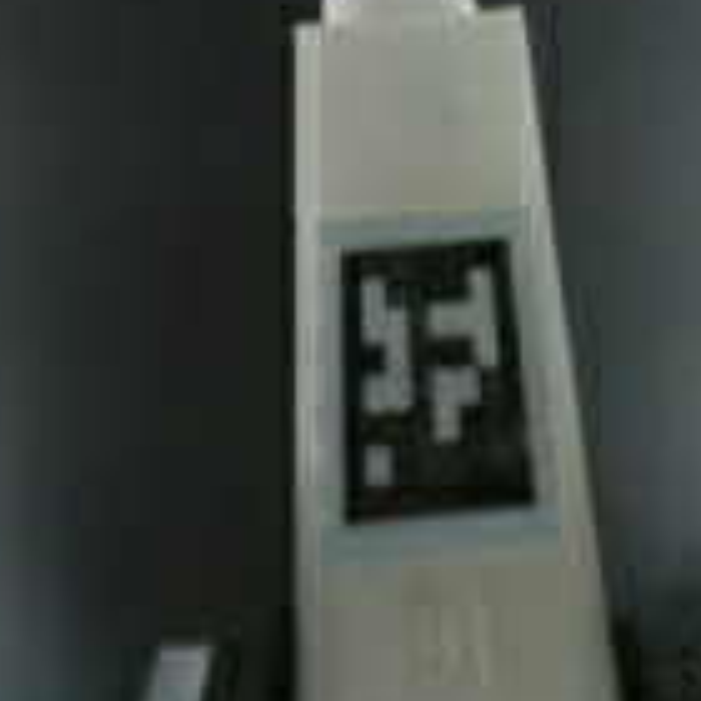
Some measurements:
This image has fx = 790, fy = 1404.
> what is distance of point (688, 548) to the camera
Roughly 36.9 cm.
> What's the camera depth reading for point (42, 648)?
Around 38.9 cm.
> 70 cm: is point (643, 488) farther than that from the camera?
no
